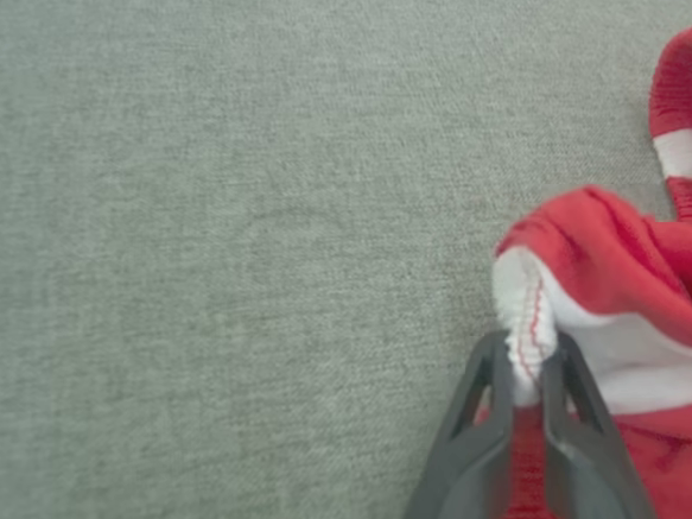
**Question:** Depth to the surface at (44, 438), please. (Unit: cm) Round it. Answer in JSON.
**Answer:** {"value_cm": 11}

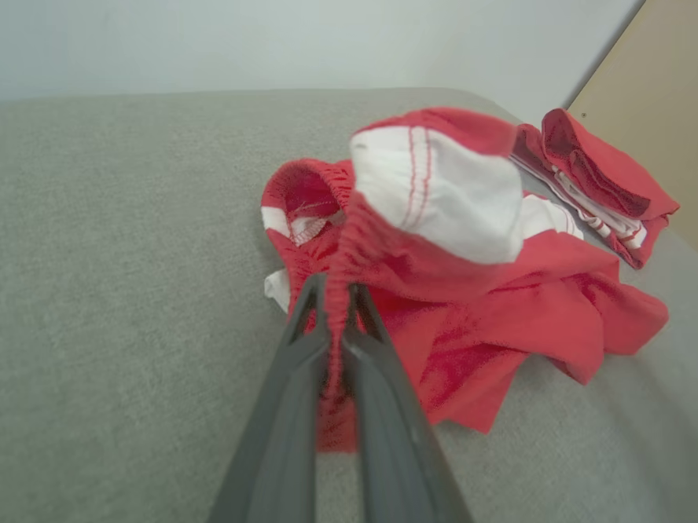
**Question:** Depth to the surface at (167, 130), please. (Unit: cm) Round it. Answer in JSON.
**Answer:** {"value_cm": 27}

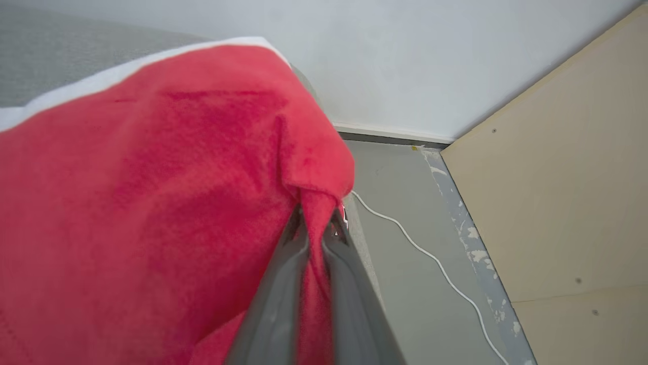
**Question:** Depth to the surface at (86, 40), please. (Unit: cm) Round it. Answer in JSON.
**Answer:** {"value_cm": 23}

